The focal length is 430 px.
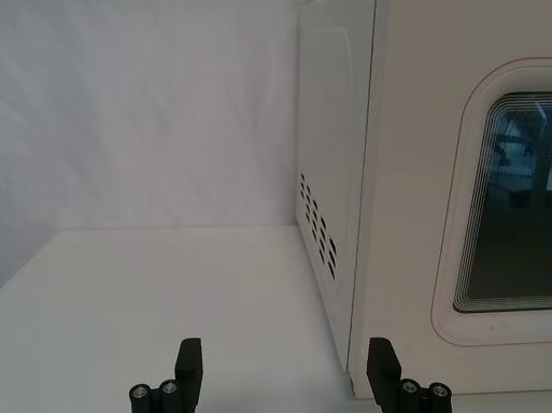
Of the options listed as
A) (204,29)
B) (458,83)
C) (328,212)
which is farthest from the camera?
(204,29)

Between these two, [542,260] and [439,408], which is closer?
[439,408]

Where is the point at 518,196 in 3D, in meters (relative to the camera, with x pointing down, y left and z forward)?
(-0.005, -0.120, 0.214)

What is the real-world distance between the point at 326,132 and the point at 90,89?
0.29 m

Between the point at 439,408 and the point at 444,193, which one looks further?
the point at 444,193

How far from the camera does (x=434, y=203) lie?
0.663 ft

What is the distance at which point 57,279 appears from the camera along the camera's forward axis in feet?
1.37

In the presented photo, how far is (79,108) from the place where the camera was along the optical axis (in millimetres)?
469

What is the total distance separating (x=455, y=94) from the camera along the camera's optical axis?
184 mm

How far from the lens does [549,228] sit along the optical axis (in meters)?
0.23

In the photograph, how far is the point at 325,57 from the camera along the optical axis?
31.3cm

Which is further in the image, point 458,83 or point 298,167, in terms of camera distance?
point 298,167

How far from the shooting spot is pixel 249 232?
0.52 m

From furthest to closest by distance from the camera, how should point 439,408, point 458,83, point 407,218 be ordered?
point 407,218 > point 458,83 > point 439,408

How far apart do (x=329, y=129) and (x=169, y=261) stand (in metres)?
0.24

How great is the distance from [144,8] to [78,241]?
27.3 centimetres

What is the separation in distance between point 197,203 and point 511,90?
39.5cm

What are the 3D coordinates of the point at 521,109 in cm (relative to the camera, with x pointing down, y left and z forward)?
(-4.4, -11.0, 19.4)

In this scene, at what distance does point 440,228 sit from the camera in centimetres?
20.8

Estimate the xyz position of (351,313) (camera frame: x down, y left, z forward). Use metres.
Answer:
(0.059, -0.042, 0.238)

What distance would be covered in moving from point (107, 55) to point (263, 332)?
0.33 m

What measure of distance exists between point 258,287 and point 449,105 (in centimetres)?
27.6

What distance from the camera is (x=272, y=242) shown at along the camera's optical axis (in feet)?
1.64
